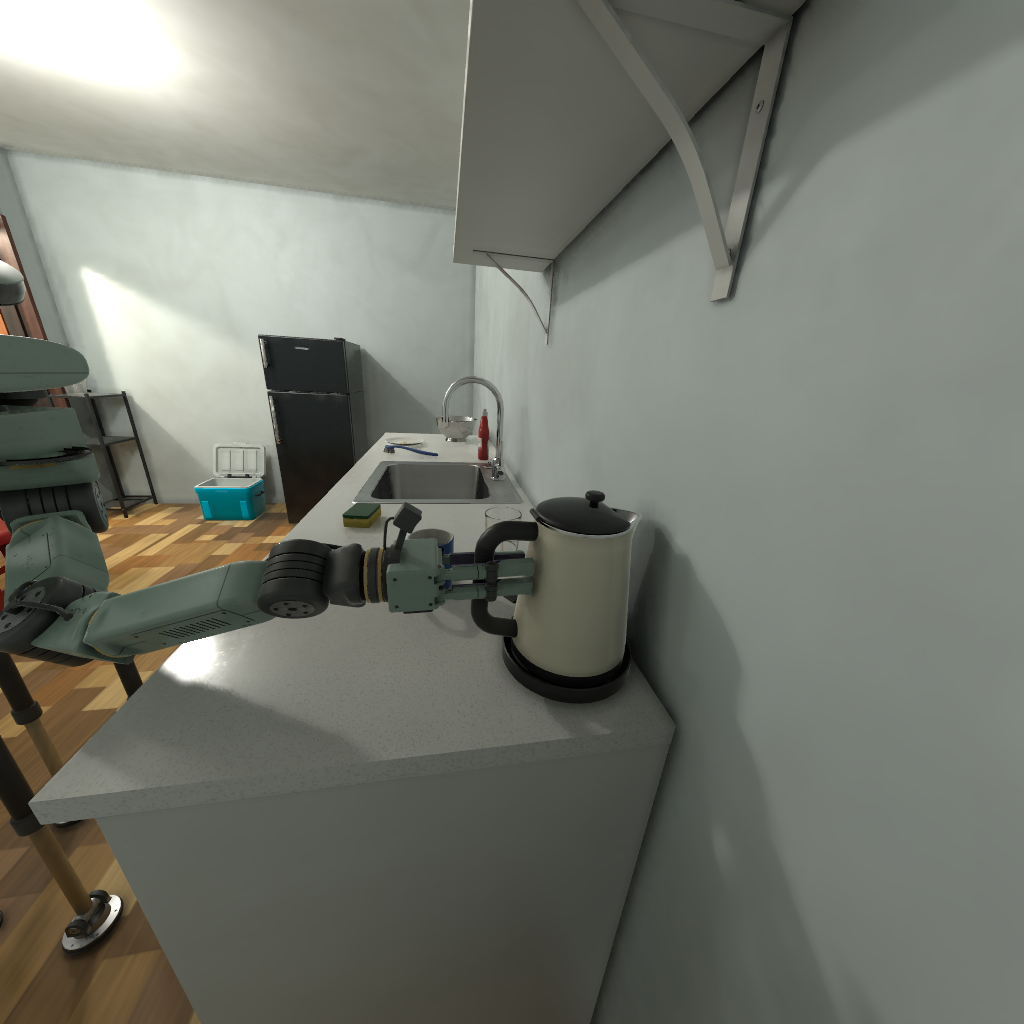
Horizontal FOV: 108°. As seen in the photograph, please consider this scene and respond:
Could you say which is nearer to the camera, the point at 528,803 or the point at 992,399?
the point at 992,399

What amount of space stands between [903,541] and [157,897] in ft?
2.408

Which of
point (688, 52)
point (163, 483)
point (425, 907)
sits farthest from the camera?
point (163, 483)

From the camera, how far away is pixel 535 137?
440 millimetres

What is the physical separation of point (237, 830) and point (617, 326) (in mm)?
778

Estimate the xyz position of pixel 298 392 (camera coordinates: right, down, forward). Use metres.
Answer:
(-1.562, -0.874, 2.698)

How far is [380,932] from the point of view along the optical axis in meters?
0.475

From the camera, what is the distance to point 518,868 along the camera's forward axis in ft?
1.564

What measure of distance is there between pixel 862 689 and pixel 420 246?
3.737 metres

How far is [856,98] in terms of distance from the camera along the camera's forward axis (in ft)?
0.786

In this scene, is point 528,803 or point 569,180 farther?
point 569,180

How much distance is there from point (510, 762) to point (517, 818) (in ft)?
0.324

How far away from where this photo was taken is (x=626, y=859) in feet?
1.682

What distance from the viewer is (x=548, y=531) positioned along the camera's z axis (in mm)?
424

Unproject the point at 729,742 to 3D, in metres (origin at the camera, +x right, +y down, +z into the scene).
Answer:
(0.207, 0.219, 0.350)

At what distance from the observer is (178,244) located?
2.769 meters

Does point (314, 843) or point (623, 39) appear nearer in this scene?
point (623, 39)

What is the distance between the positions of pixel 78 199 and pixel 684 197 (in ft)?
14.196

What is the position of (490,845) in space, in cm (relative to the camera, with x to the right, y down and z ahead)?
(-2.6, 40.7, 45.0)

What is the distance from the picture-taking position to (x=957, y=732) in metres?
0.194

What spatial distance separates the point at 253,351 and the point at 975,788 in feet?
13.266

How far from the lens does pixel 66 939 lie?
33.01 inches

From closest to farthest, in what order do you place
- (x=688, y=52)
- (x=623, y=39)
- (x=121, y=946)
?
(x=623, y=39) < (x=688, y=52) < (x=121, y=946)
